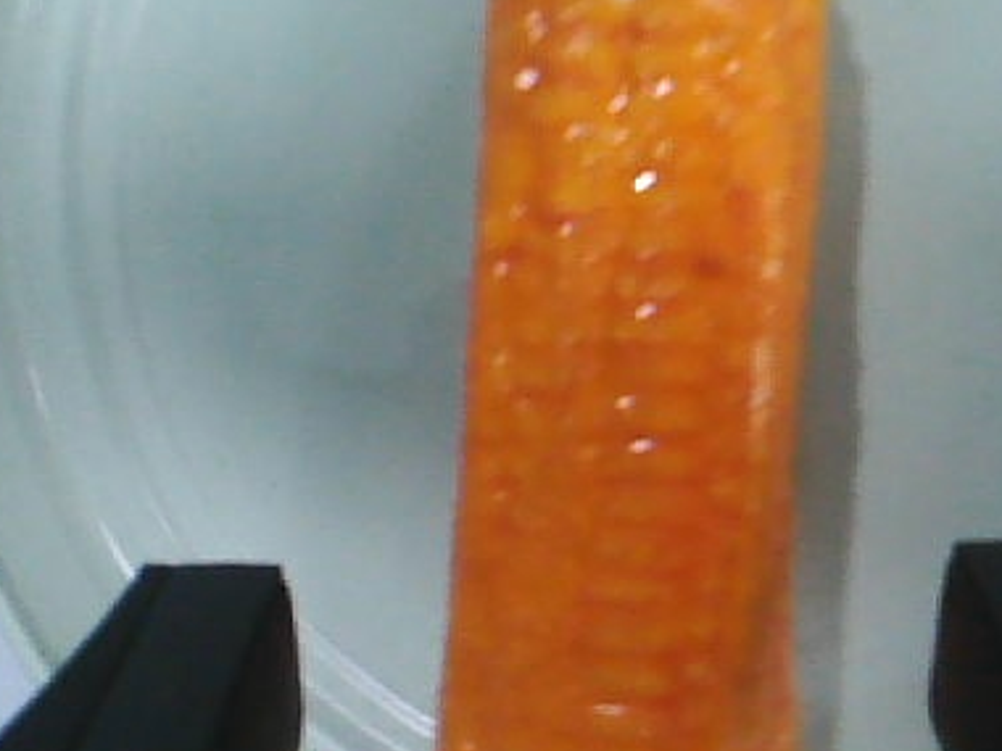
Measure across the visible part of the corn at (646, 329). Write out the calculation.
Real span ≈ 3.6 cm
Edge pixels: (472, 319), (804, 339)
Apparent span = √((804 − 472)² + (339 − 319)²) = 333 px
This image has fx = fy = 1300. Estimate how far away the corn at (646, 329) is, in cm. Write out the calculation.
Distance from the camera = focal length × real span / apparent span = 1300 × 3.6 / 333 = 14.1 cm
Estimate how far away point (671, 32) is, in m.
0.132
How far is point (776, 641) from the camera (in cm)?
13.9
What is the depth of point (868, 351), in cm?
16.3
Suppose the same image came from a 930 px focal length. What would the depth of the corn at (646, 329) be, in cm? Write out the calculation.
Distance from the camera = focal length × real span / apparent span = 930 × 3.6 / 333 = 10.1 cm
